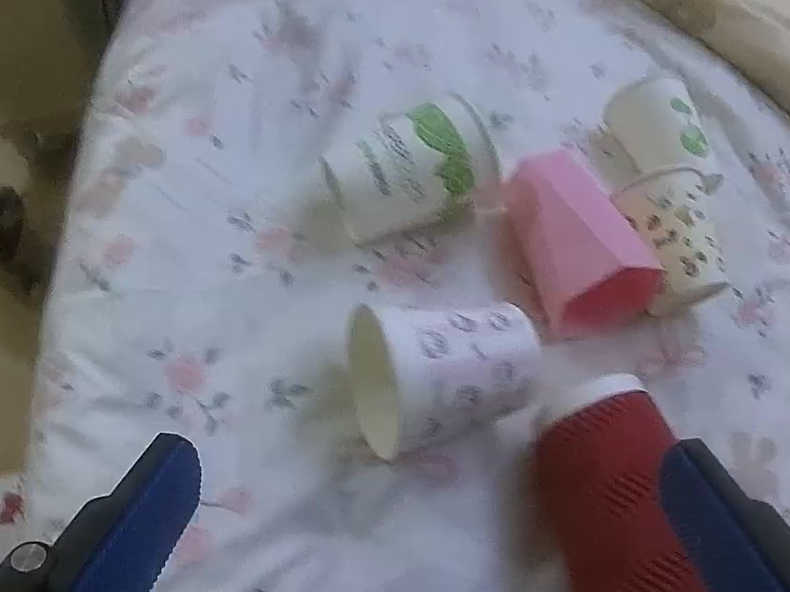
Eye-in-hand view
Trimming the picture strip by strip from its top, does the pink cup at 593,271 survive longer than the white patterned cup at 432,374? Answer: no
If I flick the pink cup at 593,271 sideways toward whichever left-or-right border of the image is closest, does it go left or right? Answer: right
If this photo were flipped top-to-bottom, would the pink cup at 593,271 appear to the left or right of the white patterned cup at 432,374? Answer: right
Reading the image line by line, starting at the top like a page of text, which of the pink cup at 593,271 or the white patterned cup at 432,374 comes later? Answer: the white patterned cup
